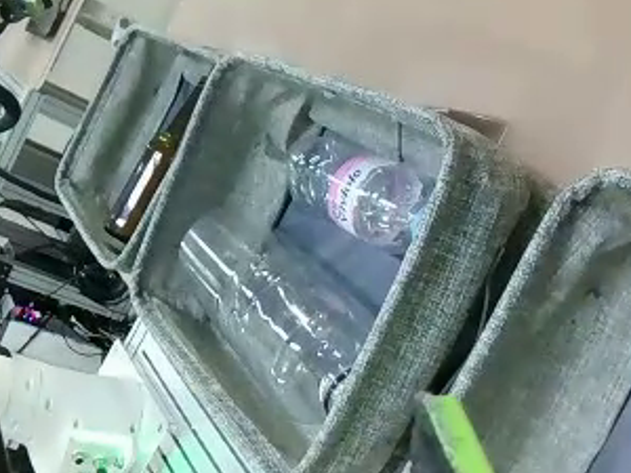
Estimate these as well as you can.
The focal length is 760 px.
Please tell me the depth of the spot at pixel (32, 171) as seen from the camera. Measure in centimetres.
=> About 221.0 cm
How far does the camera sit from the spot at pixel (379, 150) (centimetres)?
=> About 54.9 cm
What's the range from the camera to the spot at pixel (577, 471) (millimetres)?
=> About 357 mm
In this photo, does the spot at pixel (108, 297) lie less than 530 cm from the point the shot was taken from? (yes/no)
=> Yes
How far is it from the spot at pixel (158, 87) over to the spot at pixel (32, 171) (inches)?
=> About 58.7 in
